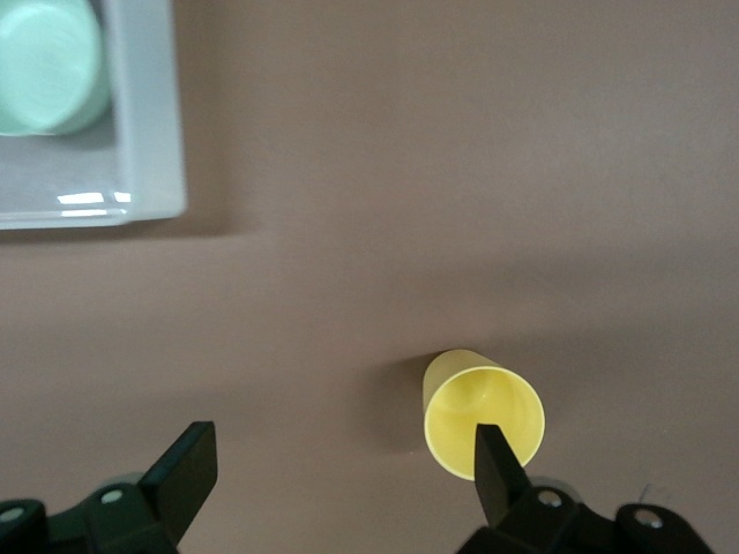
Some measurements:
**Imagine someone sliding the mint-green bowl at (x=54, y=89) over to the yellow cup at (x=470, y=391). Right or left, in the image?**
right

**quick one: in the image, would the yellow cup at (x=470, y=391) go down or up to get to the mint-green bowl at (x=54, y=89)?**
up

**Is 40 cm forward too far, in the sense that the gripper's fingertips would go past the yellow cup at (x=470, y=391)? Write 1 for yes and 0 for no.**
1

